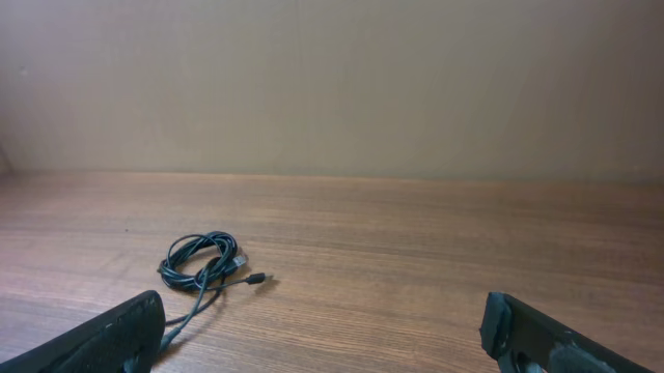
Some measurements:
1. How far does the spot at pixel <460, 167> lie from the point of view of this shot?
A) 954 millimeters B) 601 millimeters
B)
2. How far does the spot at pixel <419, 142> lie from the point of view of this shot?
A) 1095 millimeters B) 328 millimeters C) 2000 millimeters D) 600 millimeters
D)
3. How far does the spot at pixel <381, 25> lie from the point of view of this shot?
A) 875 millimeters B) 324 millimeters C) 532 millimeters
C)
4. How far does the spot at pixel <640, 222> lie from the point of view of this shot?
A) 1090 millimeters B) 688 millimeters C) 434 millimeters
C)
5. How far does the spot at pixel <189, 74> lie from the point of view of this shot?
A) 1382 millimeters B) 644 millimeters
B)
